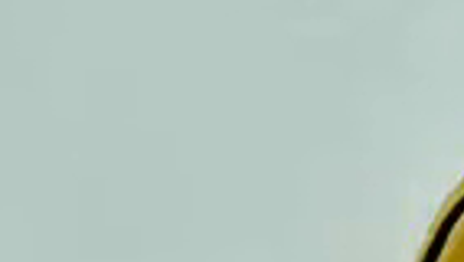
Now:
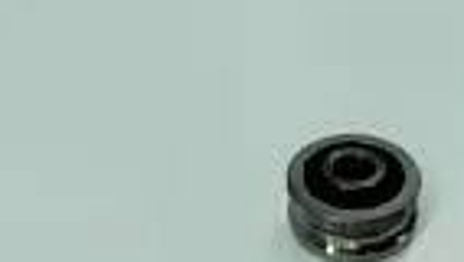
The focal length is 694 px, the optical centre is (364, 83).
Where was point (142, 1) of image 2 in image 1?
[8, 96]
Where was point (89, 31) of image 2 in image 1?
out of view
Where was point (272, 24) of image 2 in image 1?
[189, 110]
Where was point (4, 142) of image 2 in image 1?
out of view
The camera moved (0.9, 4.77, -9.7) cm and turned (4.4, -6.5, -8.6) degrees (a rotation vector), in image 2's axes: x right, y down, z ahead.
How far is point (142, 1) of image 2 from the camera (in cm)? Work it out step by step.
Match in image 1: (8, 96)
Lens distortion: too large to triangulate
Depth ≈ 34.2 cm
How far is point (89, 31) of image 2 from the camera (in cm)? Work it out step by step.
Match in image 1: out of view, so can't triangulate
Depth ≈ 31.6 cm
